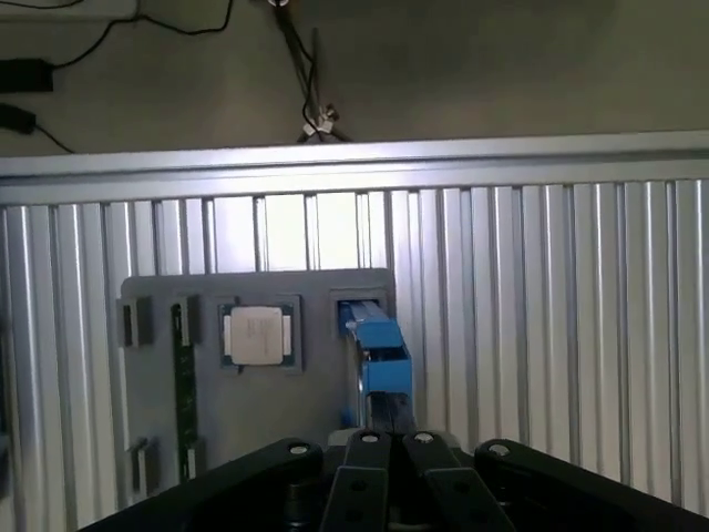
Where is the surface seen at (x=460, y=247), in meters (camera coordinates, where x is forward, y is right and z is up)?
(0.336, 0.082, 0.018)

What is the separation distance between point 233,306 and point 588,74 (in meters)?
1.240

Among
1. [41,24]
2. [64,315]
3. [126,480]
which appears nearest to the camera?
[126,480]

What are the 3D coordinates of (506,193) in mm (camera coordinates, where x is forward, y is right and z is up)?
(336, 118, 60)

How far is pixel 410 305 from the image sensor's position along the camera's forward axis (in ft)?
1.100

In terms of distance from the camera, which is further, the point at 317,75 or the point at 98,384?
the point at 317,75

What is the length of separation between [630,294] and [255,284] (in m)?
0.291

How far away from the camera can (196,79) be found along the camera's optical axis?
1.152 metres

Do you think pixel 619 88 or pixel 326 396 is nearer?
pixel 326 396

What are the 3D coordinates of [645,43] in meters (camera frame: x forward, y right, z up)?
(1.163, 0.787, 0.613)

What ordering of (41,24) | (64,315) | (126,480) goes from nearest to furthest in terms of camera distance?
(126,480), (64,315), (41,24)

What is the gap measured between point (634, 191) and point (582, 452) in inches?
8.22

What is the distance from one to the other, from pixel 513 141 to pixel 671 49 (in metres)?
1.216

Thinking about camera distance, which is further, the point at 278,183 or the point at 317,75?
the point at 317,75

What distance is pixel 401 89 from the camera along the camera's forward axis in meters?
1.150

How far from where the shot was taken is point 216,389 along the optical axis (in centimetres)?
33.0

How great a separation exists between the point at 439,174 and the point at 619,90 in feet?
3.710

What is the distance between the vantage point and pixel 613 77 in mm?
1162

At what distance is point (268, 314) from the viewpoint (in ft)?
1.030

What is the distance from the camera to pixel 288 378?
330mm

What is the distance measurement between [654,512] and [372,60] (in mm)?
1229

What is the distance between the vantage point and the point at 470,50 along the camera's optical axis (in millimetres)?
1153

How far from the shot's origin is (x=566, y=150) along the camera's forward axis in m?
0.333
